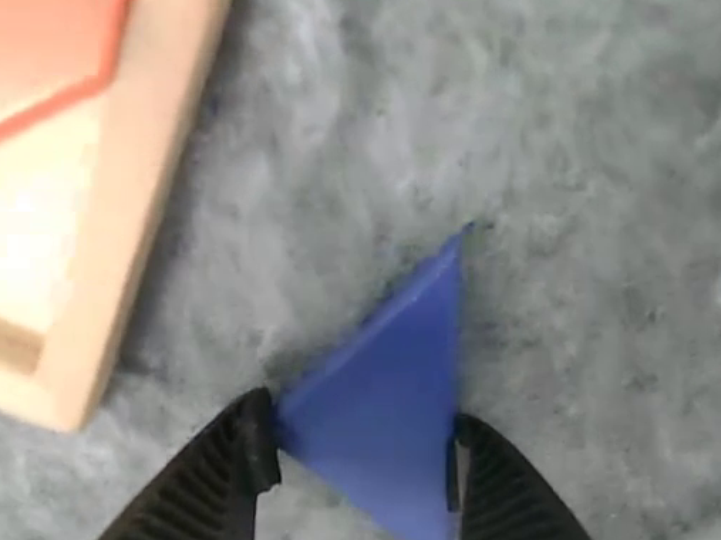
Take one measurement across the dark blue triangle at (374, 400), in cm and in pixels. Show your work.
Physical size ≈ 3.1 cm
Opposite edges: (282, 398), (456, 403)
Apparent size = √((456 − 282)² + (403 − 398)²) = 174 px
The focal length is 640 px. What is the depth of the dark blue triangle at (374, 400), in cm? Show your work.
Depth = focal length × physical size / apparent size = 640 × 3.1 / 174 = 11.4 cm
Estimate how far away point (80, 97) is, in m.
0.095
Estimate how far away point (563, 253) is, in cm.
10.9
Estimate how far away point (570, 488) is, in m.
0.129
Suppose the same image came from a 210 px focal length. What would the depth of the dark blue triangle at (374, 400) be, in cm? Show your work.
Depth = focal length × physical size / apparent size = 210 × 3.1 / 174 = 3.7 cm
